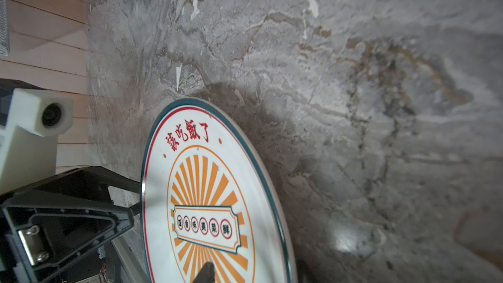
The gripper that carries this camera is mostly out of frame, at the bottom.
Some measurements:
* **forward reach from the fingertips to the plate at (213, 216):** 43 mm
